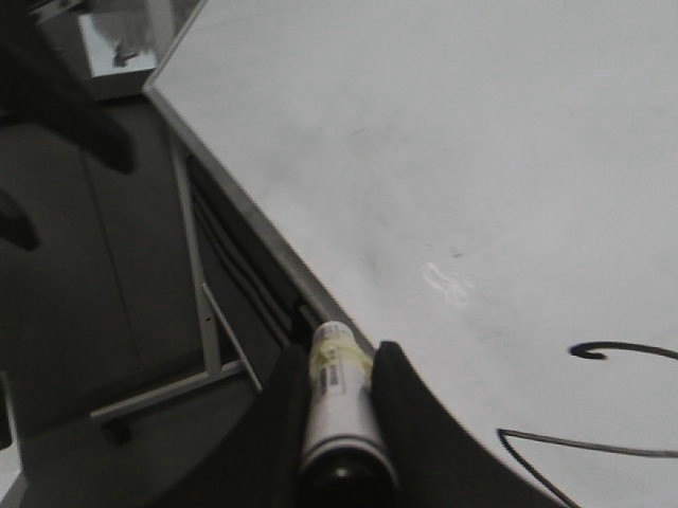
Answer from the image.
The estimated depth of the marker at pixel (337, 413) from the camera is 8.9 centimetres.
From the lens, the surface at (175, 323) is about 120.2 centimetres away.
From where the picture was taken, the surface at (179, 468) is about 121.8 centimetres away.
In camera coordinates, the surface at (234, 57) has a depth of 66.9 centimetres.
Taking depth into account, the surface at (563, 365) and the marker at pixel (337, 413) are 25.7 centimetres apart.
